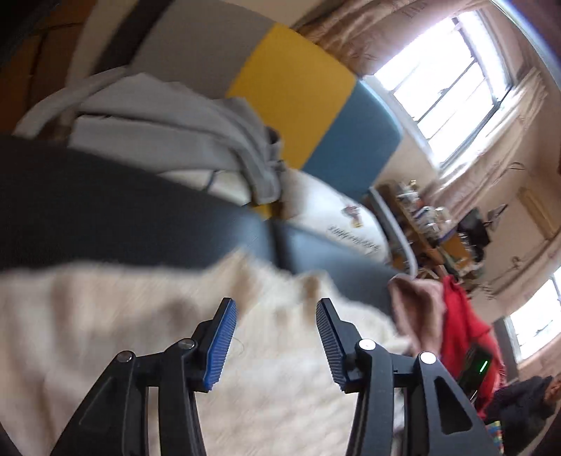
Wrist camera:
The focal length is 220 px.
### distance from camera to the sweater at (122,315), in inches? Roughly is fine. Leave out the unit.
4

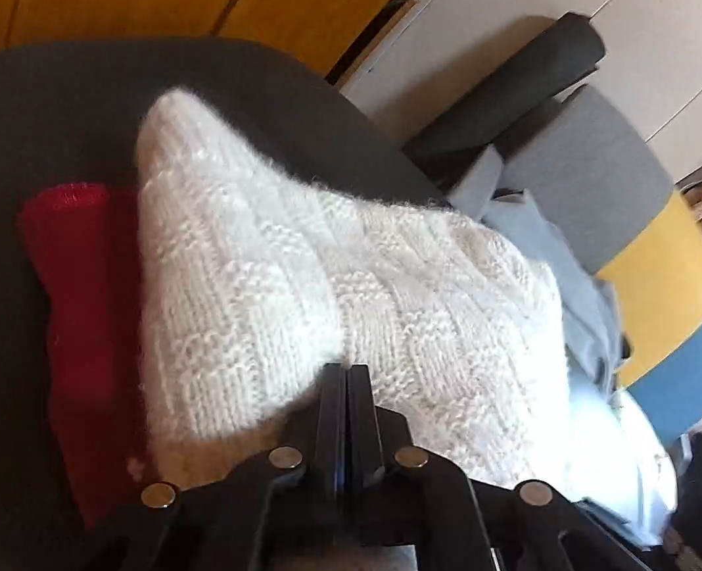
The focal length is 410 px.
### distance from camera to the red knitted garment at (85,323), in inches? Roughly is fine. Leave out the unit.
6

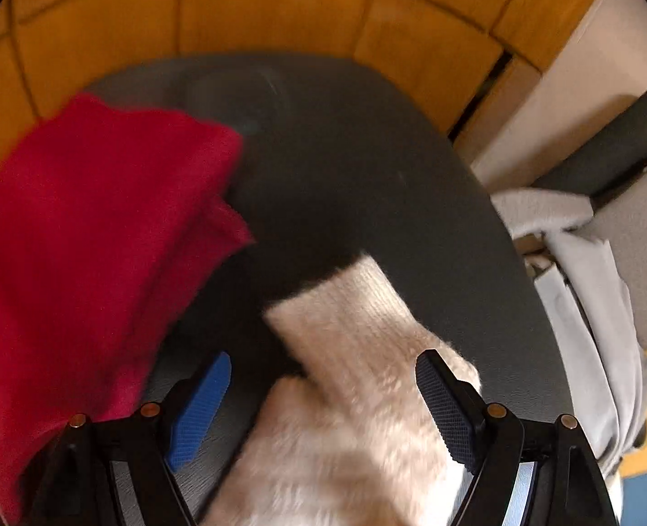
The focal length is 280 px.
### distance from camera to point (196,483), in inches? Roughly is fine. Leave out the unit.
4

